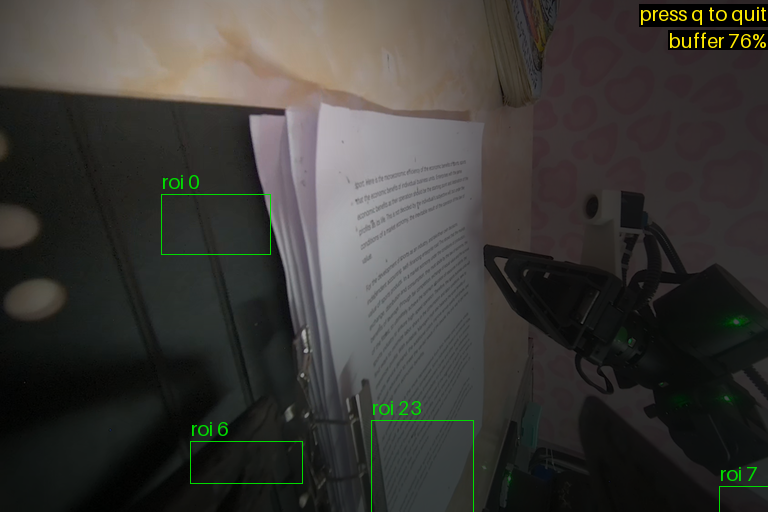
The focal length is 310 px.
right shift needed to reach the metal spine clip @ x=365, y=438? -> Nope.
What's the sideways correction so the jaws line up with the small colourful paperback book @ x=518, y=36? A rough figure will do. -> Right 10 centimetres.
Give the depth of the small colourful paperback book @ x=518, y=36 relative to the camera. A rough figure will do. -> About 31 centimetres.
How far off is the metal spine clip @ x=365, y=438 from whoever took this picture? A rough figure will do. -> About 14 centimetres.
